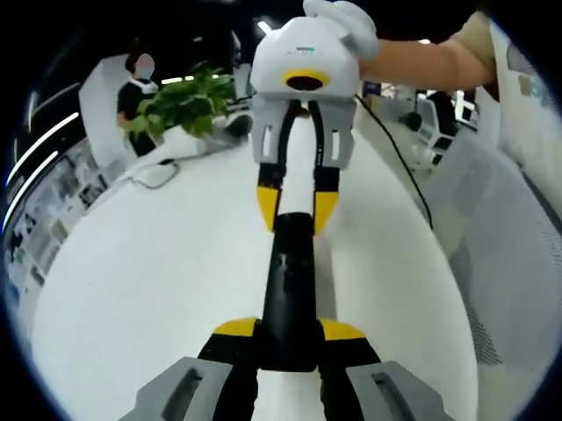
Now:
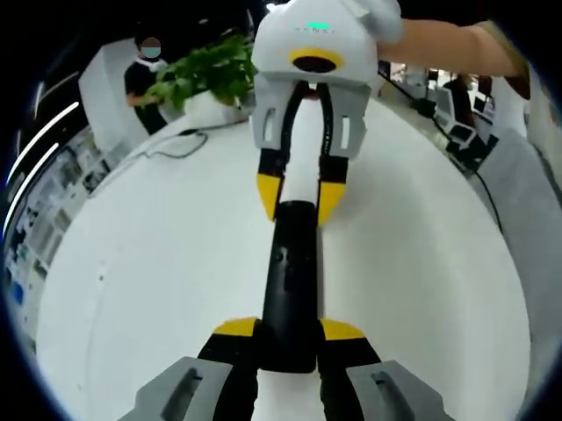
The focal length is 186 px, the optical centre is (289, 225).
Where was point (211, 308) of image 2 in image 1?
[151, 308]
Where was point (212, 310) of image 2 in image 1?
[152, 309]
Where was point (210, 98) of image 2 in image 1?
[182, 131]
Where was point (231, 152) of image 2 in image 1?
[191, 185]
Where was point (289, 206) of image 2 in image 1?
moved
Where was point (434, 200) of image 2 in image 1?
[355, 225]
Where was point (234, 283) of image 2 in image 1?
[167, 293]
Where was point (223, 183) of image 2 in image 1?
[177, 215]
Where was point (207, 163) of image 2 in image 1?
[172, 195]
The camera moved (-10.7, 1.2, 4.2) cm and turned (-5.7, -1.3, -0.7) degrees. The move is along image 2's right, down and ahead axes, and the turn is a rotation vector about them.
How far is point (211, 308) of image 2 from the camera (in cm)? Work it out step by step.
In image 1: (151, 308)
Lens distortion: too large to triangulate
Depth by eye: about 15.0 cm
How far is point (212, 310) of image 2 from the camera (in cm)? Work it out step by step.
In image 1: (152, 309)
Lens distortion: too large to triangulate
Depth by eye: about 14.9 cm
